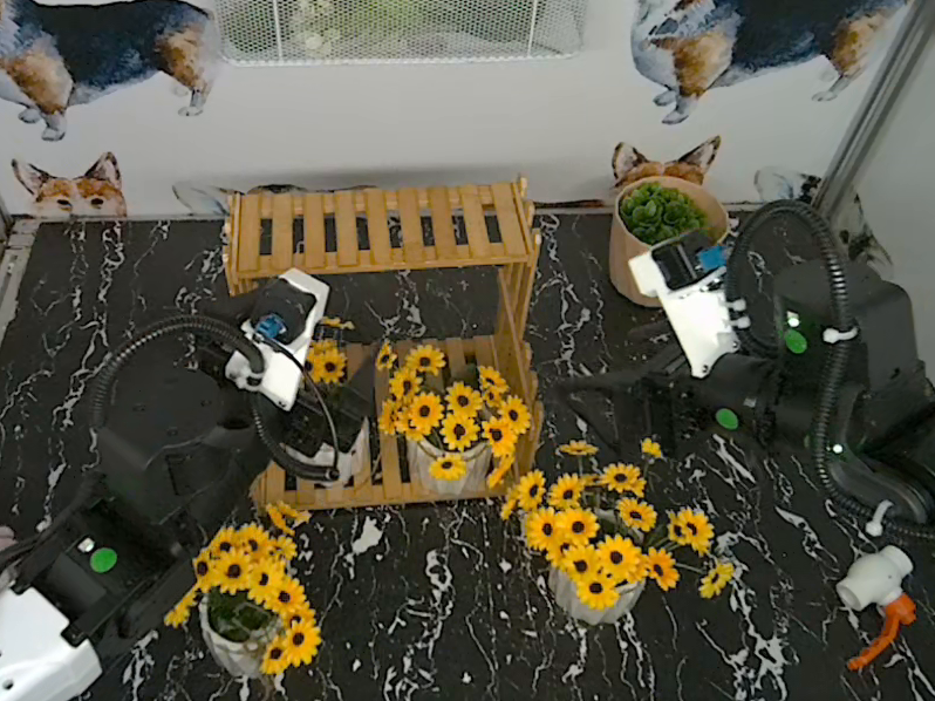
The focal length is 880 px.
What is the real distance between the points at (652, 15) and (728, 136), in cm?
23.8
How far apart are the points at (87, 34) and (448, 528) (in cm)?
71.4
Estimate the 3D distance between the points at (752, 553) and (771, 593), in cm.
4.4
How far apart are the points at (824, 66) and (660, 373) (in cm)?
73.5
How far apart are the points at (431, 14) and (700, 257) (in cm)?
43.8
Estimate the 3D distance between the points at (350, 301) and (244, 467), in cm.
58.6
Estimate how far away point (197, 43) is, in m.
1.060
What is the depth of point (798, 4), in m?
1.038
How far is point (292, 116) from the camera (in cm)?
116.5
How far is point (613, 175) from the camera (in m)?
1.242
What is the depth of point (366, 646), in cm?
86.5
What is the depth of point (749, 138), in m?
1.192
